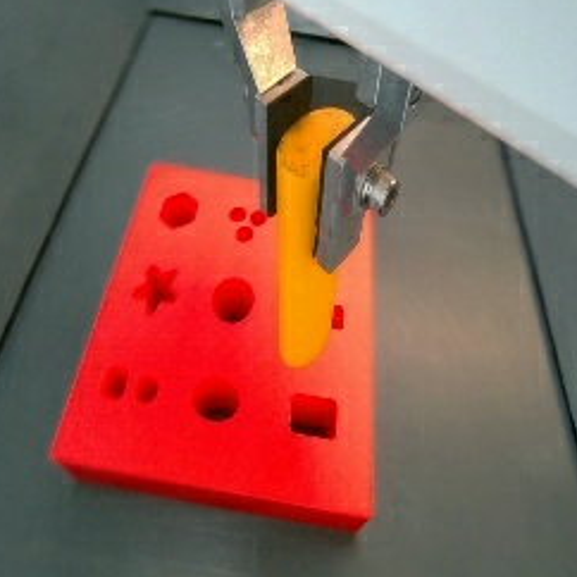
Query: From where the camera stands, is the surface at 458,194 or the surface at 506,380 closer?
Result: The surface at 506,380
Query: The surface at 568,513 or the surface at 544,215: which one is nearer the camera?
Result: The surface at 568,513
Query: Tell me how far it is between the surface at 506,380 and the surface at 568,513. Measure in centimeters.
Result: About 9.4 centimetres
Query: Let me check the distance from the surface at 141,361 to the surface at 544,215. Measure in centimeters.
Result: About 45.6 centimetres
Query: Is the surface at 132,542 more in the foreground than the surface at 463,225?
Result: Yes
Query: Tell me how far it is between the surface at 463,225 and the surface at 132,542. Measure in centimeters.
Result: About 42.5 centimetres
Query: what depth is the surface at 141,361 at
Measure in centimeters.
Result: About 29.2 centimetres
